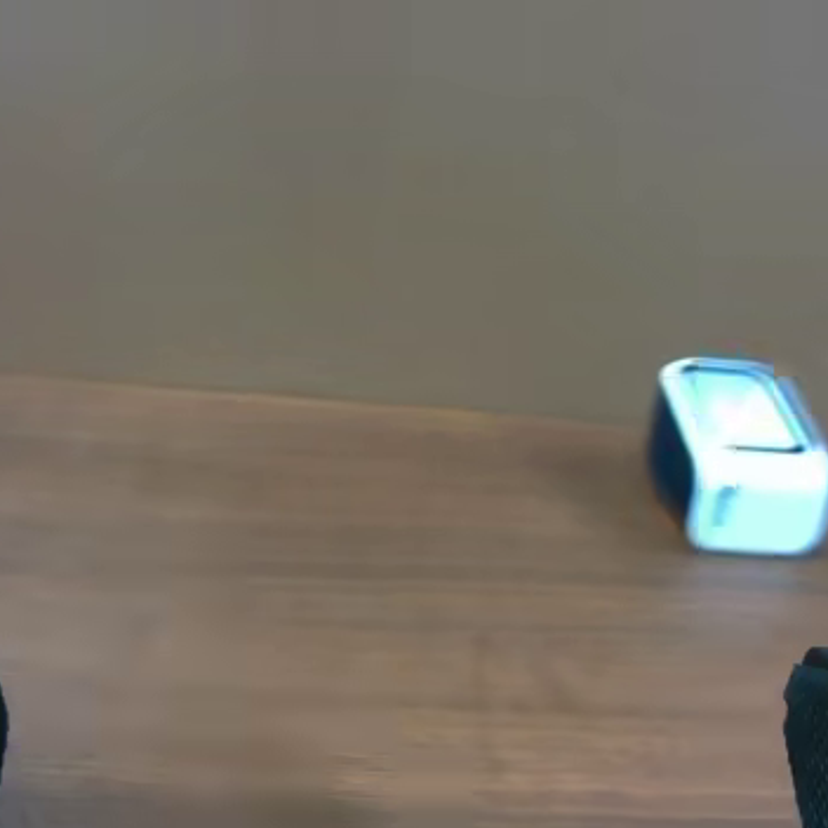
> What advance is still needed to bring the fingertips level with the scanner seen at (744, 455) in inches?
~13.5 inches
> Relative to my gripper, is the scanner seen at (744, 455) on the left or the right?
Right
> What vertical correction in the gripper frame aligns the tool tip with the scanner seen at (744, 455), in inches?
Down by 5.9 inches
